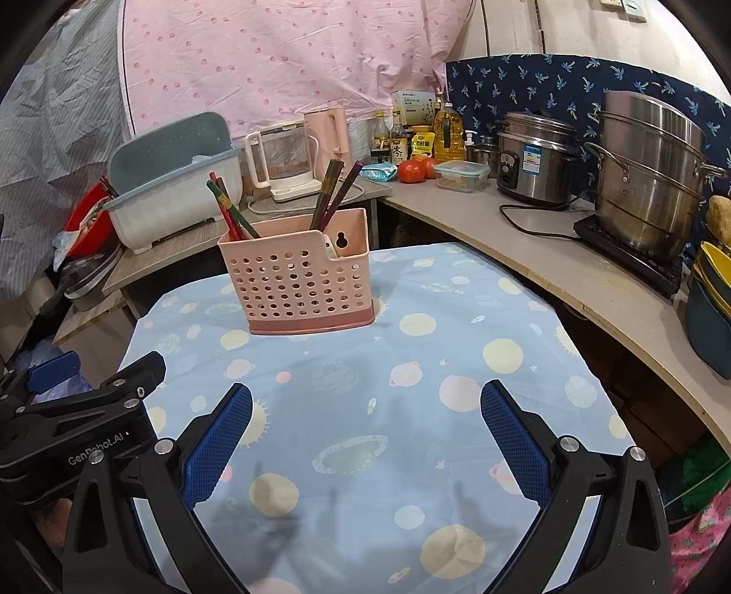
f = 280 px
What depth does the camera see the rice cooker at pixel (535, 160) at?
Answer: 57.6 cm.
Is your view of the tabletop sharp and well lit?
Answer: Yes, the tabletop is clear and evenly lit, with only soft shadows near the gripper.
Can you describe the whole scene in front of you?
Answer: I'm looking at a kitchen area with a table covered by a light blue, planet-patterned cloth, on which a pink perforated basket holds several chopsticks or similar sticks. Behind and beside it are counters with a kettle, bottles, tomatoes, an electric cooker and a tall steel steamer pot. Black gripper fingers with blue pads reach in from the lower edges of the view.
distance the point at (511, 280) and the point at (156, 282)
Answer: 84.0 cm.
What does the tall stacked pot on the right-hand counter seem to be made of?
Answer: It seems to be made of shiny metal, probably stainless steel.
